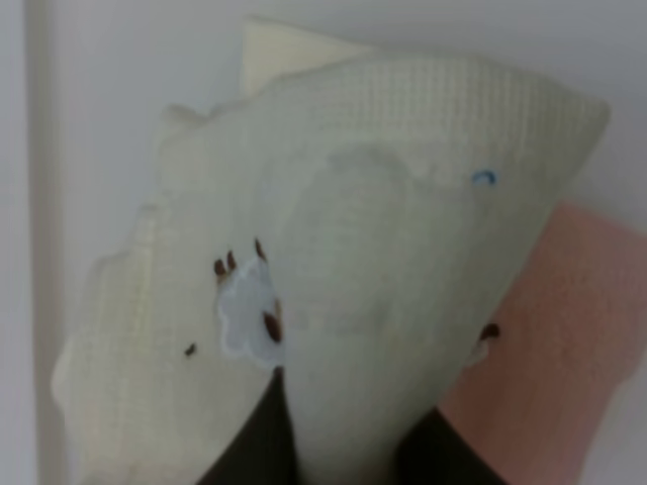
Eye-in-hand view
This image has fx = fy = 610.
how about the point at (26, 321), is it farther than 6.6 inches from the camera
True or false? True.
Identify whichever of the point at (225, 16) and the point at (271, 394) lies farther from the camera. The point at (225, 16).
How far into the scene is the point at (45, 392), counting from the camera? 9.8 inches.
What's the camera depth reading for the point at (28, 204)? 10.2 inches.
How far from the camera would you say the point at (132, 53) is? 9.9 inches.
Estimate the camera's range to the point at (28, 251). 10.1 inches.
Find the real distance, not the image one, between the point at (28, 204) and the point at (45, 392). 3.0 inches.
